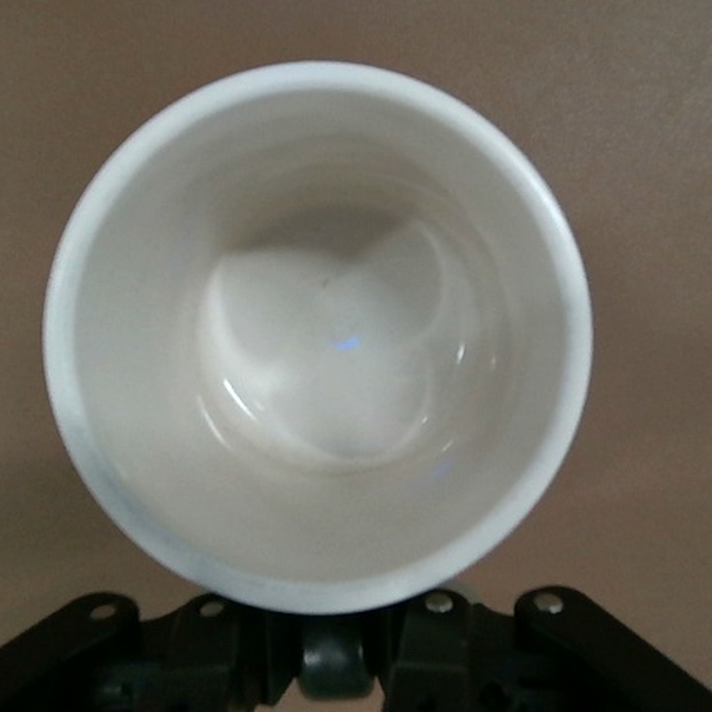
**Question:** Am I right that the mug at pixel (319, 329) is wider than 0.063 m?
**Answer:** yes

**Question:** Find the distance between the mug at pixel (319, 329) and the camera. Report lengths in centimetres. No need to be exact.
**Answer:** 18 cm

